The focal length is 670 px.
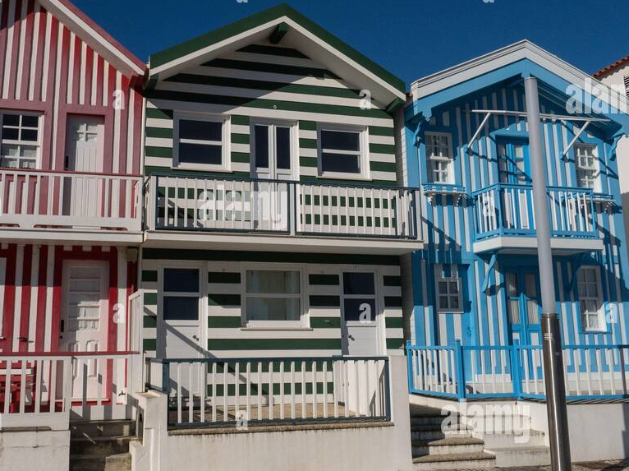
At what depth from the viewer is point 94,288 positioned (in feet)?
41.1

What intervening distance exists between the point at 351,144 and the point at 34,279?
7501mm

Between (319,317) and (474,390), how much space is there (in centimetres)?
338

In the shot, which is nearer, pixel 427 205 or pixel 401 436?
pixel 401 436

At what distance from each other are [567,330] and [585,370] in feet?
9.14

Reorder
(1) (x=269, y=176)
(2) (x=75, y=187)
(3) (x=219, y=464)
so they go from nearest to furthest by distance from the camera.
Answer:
(3) (x=219, y=464) → (2) (x=75, y=187) → (1) (x=269, y=176)

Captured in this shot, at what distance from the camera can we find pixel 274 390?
13.7 metres

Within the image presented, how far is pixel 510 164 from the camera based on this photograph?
16.6 metres

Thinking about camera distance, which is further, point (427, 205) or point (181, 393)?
point (427, 205)

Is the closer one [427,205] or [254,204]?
[254,204]

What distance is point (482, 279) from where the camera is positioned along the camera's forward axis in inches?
608

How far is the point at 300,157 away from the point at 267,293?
3.08 metres

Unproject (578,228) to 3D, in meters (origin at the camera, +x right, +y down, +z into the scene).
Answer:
(5.86, -0.16, 15.68)

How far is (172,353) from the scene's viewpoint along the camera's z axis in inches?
501

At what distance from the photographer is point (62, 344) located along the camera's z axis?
39.5 ft

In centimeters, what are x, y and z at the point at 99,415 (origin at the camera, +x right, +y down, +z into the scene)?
(-356, 299, 1075)

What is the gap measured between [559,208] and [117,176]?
979 centimetres

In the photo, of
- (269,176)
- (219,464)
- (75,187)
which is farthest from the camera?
(269,176)

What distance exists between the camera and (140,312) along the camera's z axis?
39.3ft

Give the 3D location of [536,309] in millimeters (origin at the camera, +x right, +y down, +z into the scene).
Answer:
(5039, 1699, 15908)

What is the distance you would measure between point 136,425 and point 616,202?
12775mm

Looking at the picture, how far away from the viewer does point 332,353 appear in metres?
13.9

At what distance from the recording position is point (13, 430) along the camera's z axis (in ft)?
30.0
